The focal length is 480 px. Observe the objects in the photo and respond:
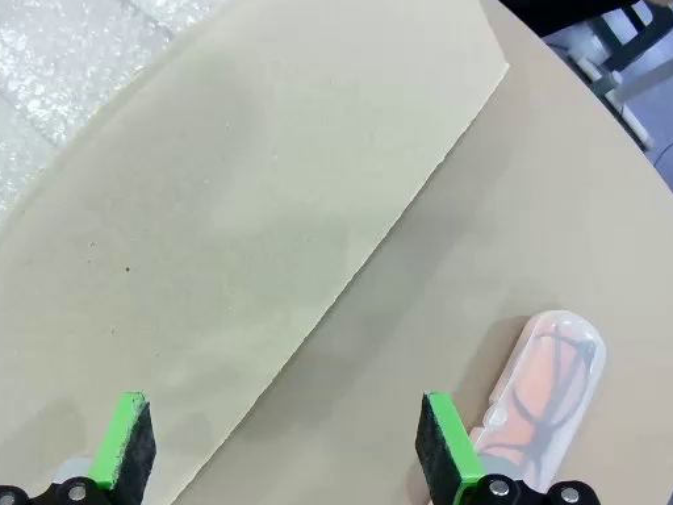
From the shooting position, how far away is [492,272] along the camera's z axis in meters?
0.283

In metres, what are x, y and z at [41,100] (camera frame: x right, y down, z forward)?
(-0.159, -0.085, 0.215)

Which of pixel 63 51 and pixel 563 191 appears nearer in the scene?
pixel 63 51

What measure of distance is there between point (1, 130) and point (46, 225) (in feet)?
0.418

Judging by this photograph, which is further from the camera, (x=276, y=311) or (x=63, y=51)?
(x=63, y=51)

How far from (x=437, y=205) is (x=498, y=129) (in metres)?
0.079

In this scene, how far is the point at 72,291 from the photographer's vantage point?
14.0 cm

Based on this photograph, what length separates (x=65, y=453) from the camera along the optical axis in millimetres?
148

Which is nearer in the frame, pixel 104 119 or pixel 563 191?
pixel 104 119

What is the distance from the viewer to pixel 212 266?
174mm

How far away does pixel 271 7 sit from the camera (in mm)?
168

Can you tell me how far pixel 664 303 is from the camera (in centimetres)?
33.2

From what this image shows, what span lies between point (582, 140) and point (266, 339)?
0.938 feet

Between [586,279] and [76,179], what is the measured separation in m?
0.315

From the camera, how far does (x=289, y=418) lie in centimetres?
23.5

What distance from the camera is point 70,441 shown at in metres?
0.148

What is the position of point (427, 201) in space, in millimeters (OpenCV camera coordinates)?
(54, -30, 278)
